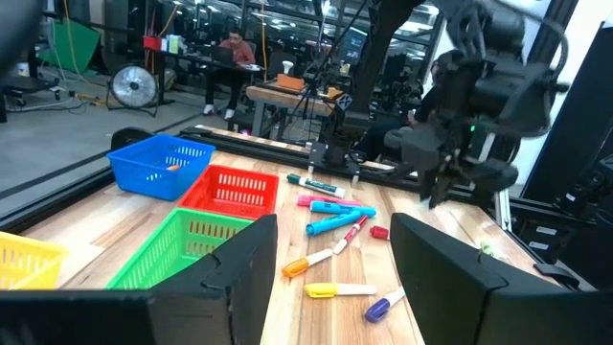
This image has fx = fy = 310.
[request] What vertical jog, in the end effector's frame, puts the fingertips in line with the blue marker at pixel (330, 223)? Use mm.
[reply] 182 millimeters down
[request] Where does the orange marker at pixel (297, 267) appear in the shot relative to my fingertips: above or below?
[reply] below
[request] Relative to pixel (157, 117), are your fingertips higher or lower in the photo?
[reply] lower
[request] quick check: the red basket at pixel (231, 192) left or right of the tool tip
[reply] left
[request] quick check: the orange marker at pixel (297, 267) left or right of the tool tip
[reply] left
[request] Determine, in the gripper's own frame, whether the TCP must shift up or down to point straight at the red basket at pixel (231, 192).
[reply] down
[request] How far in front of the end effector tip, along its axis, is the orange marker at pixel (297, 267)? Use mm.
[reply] 221 millimeters
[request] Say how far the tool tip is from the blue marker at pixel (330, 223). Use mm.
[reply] 383 millimeters
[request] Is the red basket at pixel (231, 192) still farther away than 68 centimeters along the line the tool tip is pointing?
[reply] no
